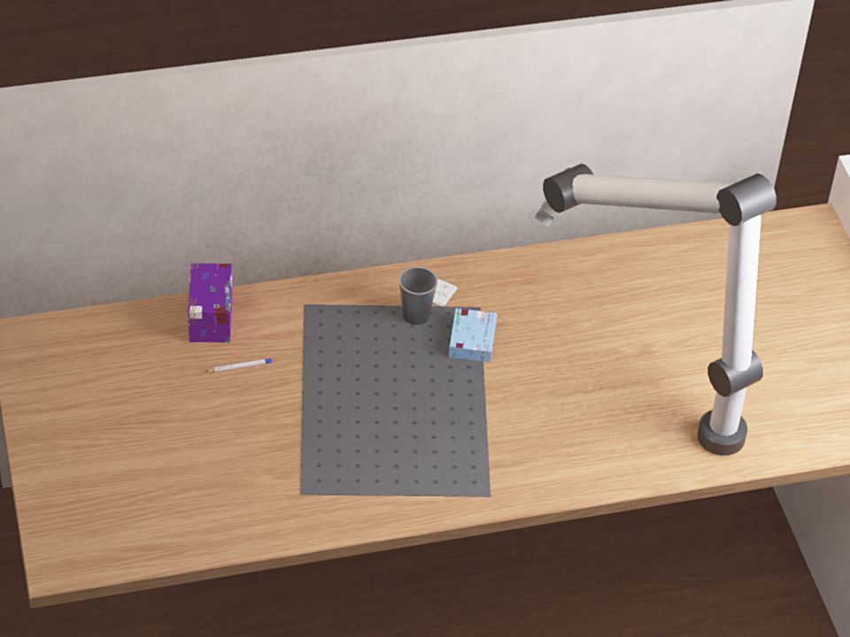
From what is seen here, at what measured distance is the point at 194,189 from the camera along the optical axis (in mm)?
4111

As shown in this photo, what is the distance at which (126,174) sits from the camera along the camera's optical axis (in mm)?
4046

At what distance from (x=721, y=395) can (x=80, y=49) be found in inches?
95.16

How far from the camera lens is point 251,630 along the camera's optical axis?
4.365 metres

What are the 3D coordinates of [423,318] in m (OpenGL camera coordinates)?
(-0.002, -0.001, -3.875)

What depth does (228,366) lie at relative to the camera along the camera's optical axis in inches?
149.20

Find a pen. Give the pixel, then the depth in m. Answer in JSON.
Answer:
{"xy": [241, 365], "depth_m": 3.794}

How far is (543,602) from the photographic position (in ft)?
14.573

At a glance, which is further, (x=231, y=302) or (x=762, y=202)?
(x=231, y=302)

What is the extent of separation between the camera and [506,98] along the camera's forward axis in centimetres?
413.2

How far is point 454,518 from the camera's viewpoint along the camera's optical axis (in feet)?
11.818

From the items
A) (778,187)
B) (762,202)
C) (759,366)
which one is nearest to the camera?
(762,202)

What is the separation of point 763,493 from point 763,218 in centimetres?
77.2

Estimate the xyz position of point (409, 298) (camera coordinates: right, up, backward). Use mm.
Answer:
(-26, 33, -3830)

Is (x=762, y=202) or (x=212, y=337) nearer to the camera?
(x=762, y=202)

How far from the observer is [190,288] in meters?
3.816

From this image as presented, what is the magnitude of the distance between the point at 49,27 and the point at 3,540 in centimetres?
157.1

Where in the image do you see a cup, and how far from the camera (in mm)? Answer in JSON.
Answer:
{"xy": [417, 294], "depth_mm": 3816}

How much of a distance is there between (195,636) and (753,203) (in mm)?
1546
